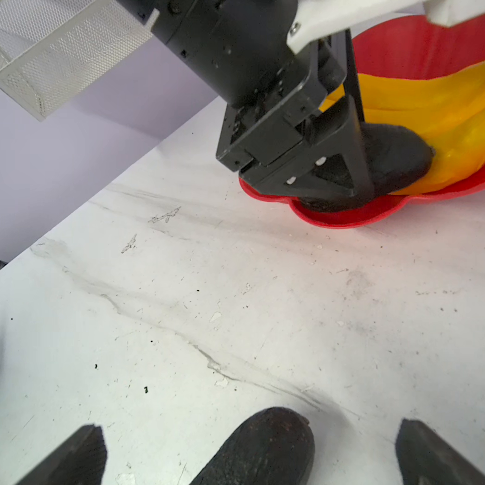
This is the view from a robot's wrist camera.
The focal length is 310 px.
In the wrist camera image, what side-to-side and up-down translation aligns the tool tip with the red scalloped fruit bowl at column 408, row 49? The offset is 16.5 cm to the right and 12.3 cm up.
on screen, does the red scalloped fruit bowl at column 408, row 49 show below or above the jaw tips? The red scalloped fruit bowl at column 408, row 49 appears above the jaw tips in the picture.
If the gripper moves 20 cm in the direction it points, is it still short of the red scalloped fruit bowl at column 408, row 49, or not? Yes.
